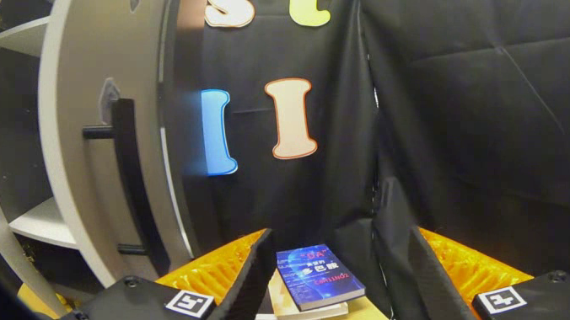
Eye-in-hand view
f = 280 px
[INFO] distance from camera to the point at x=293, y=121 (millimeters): 959
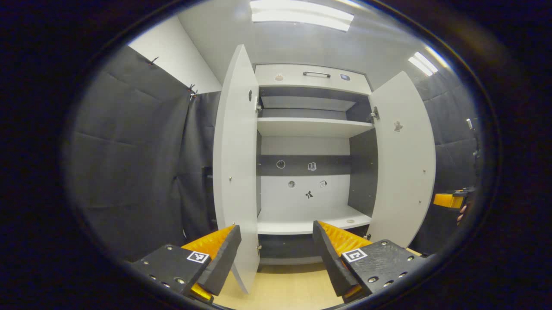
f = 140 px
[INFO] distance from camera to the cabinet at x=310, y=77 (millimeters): 472
